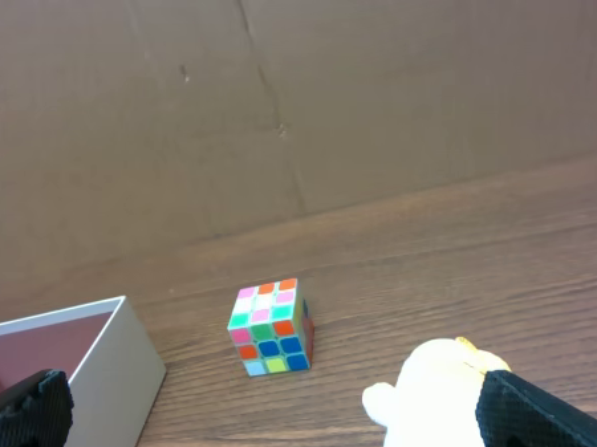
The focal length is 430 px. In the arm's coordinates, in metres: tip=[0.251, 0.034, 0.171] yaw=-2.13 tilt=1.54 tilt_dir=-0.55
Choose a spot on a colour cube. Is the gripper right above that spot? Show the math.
Colour cube: at (269, 326)
Spot straight below the gripper: below the image
Error right in the image: about -0.043 m
Error up in the image: about 0.204 m
Image right, in the arm's axes = (cos(yaw), sin(yaw)) = (cos(-2.13), sin(-2.13)) = (-0.531, -0.848)
Image up, in the arm's axes = (-sin(yaw), cos(yaw)) = (0.848, -0.531)
Move = error right * image right + error up * image up = -0.043 * (-0.531, -0.848) + 0.204 * (0.848, -0.531) = (0.196, -0.072) m
Target = tip + move = (0.251, 0.034) + (0.196, -0.072) = (0.447, -0.038) m
Distance to move = sqrt(0.196^2 + (-0.072)^2) = 0.209 m
Lined up (within 0.02 m)? 0.209 >= 0.02, so no
